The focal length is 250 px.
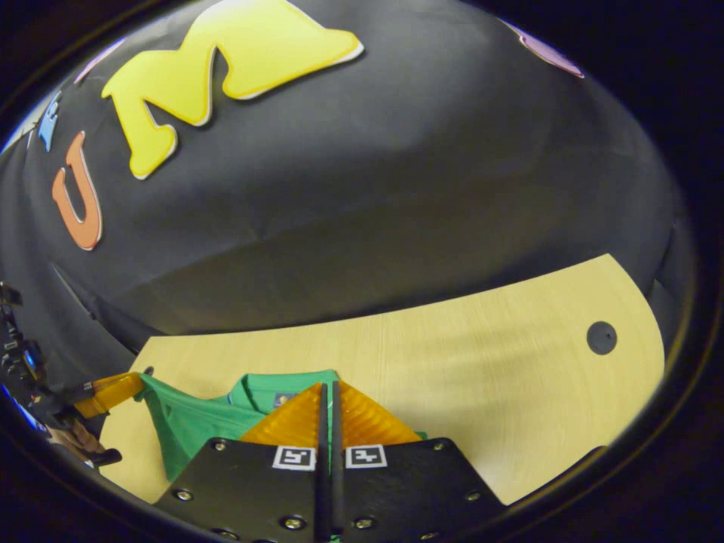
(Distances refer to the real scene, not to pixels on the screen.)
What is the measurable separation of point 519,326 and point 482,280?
91 mm

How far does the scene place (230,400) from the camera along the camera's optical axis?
262 mm

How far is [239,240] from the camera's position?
275mm

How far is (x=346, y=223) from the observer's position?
10.11 inches

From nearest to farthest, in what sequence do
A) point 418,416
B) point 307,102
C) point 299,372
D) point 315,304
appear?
point 307,102, point 418,416, point 299,372, point 315,304

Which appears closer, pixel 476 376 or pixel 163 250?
pixel 476 376

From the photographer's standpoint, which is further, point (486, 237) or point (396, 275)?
point (396, 275)

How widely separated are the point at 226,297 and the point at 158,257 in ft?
0.489

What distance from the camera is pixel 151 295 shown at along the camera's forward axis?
1.165 feet

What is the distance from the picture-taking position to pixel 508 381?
0.197m

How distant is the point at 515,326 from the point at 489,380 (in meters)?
0.088

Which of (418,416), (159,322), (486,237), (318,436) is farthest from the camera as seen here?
(159,322)

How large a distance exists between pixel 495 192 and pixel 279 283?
0.304 meters

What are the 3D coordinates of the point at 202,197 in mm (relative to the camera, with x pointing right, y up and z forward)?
(-192, 107, 236)

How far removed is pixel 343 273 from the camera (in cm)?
30.6

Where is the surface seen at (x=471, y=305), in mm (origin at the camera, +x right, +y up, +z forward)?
(153, -52, 306)

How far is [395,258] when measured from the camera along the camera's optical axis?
28.8cm

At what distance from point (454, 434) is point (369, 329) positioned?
0.200 meters

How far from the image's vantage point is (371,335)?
319 millimetres

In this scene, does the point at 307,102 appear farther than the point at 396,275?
No

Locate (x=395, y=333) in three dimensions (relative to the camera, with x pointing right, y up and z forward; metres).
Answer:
(0.046, -0.093, 0.310)

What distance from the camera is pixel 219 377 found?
312mm

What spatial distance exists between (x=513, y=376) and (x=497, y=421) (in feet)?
0.193
